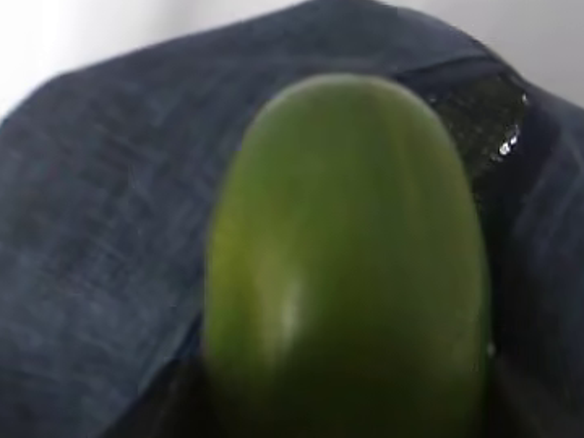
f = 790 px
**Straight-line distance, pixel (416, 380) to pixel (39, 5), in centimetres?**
48.0

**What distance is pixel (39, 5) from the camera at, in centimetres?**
51.6

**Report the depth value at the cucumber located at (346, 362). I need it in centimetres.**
9.2

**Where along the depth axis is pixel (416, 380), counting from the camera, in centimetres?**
9.3

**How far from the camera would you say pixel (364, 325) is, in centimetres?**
9.2

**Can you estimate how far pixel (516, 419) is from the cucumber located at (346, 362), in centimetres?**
2.3

